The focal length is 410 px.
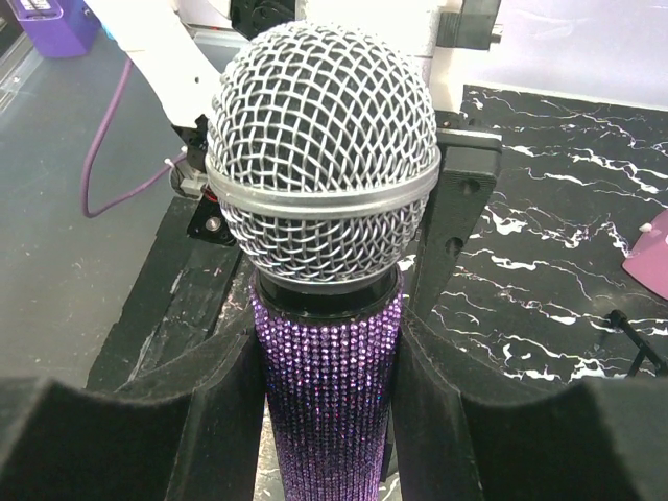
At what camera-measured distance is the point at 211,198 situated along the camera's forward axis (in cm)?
56.3

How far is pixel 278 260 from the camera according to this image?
85 mm

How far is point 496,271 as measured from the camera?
19.39 inches

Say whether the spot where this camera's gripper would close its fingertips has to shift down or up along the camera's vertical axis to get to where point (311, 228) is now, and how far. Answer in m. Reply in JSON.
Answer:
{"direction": "up", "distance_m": 0.025}

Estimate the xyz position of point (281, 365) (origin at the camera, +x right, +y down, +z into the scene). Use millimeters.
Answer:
(-14, 29, 108)

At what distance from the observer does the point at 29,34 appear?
2.314ft

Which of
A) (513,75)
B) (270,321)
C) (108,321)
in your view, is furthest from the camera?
(513,75)

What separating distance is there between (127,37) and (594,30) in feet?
1.931

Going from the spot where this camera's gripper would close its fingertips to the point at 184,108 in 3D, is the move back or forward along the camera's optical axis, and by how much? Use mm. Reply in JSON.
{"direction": "forward", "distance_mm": 272}

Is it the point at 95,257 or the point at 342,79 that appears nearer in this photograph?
the point at 342,79

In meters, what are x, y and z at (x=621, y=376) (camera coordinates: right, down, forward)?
(0.306, 0.129, 0.431)

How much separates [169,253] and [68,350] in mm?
166

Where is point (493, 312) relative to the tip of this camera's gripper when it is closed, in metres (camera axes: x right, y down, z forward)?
(0.185, 0.047, 0.322)

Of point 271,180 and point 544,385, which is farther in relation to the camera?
point 544,385

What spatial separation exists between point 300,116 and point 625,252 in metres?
0.552

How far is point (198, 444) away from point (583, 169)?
0.615m

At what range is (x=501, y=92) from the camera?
614 millimetres

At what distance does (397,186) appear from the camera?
0.077 metres

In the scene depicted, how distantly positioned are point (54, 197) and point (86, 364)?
0.271 meters

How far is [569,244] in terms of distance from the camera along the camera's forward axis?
1.642ft

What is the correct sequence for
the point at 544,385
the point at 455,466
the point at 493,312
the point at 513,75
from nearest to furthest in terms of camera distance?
1. the point at 455,466
2. the point at 544,385
3. the point at 493,312
4. the point at 513,75

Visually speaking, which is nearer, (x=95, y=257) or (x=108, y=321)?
(x=108, y=321)

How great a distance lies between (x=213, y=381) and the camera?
77 mm

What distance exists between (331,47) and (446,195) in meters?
0.103

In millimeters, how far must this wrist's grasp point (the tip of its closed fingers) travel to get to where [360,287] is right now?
56

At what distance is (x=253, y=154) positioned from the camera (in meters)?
0.074

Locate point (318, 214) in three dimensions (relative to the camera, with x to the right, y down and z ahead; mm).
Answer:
(-3, -7, 75)
